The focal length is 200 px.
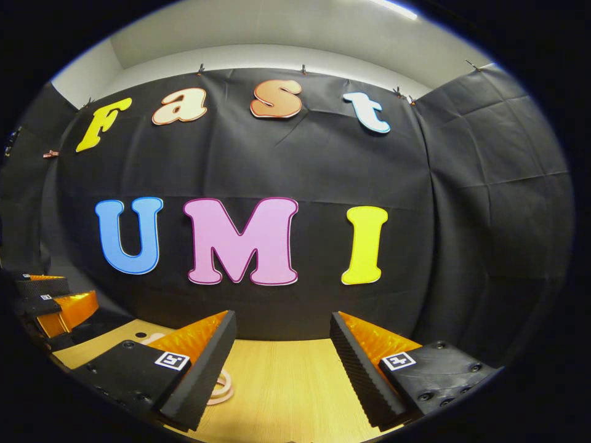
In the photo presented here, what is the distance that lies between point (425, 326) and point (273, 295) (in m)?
0.736

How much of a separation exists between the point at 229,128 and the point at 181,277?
2.033 ft

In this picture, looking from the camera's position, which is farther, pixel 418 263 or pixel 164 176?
pixel 418 263

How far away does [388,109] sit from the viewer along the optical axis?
743 mm

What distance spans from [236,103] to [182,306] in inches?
35.97

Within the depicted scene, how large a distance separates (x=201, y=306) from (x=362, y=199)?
2.376 ft

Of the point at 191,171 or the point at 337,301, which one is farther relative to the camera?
the point at 337,301

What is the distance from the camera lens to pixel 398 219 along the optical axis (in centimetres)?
68.5

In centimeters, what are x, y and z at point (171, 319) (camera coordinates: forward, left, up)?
(58.2, 49.7, -45.4)

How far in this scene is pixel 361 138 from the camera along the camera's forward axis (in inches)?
26.76

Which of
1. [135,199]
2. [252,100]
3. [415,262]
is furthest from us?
[415,262]

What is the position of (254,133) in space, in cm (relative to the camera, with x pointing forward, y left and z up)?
(61.2, 13.7, 35.0)

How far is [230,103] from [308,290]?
84.3 centimetres

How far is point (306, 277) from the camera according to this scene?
621mm

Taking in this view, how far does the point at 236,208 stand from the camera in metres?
0.584

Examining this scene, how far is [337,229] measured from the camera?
0.638 metres

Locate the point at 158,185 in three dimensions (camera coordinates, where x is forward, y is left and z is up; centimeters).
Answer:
(54.1, 46.6, 14.6)

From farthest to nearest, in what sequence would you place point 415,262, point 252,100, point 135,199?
point 415,262 > point 252,100 > point 135,199

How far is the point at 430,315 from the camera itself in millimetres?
631

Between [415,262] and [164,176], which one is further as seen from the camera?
[415,262]

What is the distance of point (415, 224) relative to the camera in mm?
702

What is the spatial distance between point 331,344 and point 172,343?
0.786m

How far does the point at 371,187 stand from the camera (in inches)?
26.42
